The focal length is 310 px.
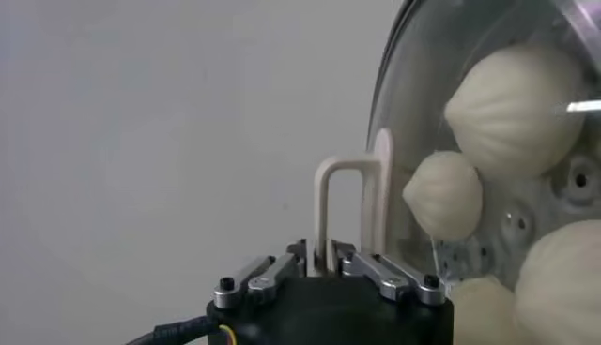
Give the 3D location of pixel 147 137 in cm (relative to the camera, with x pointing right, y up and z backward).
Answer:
(-26.8, 6.6, -52.9)

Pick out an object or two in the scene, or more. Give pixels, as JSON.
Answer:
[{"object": "glass lid", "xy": [399, 112]}]

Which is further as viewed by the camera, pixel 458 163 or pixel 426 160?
pixel 426 160

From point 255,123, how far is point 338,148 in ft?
0.48

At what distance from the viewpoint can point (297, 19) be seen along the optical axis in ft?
1.63

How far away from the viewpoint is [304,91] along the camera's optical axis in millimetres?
514

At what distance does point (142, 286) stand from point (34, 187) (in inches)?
10.37

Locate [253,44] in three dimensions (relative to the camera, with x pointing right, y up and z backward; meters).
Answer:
(-0.083, 0.214, -0.503)

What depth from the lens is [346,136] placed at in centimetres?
52.4

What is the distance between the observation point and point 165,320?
58.3 centimetres

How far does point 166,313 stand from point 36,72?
1.581ft

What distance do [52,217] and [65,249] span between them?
0.06 m

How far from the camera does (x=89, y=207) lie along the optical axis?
0.55 meters

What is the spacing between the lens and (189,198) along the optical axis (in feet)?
1.78

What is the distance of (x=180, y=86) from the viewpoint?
0.52 m

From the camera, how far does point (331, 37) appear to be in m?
0.50

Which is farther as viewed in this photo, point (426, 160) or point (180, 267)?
point (180, 267)
